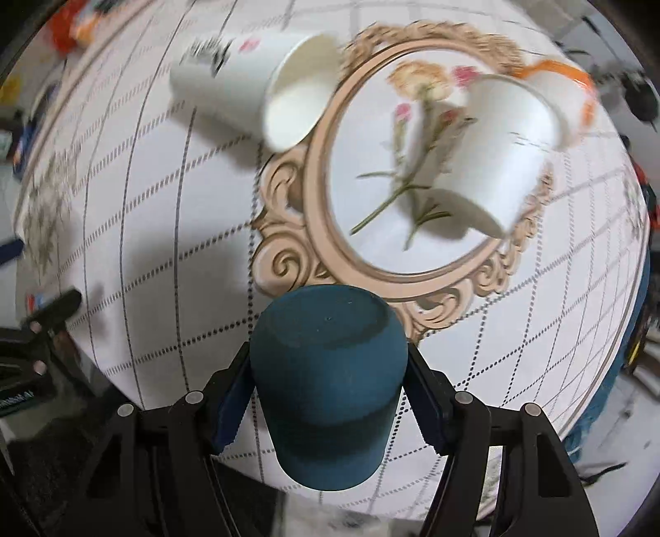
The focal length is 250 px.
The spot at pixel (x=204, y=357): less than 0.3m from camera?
yep

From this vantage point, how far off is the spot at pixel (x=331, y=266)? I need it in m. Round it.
approximately 0.16m

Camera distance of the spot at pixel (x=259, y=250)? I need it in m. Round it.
approximately 0.16m

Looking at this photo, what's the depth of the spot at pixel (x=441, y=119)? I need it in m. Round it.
approximately 0.15m

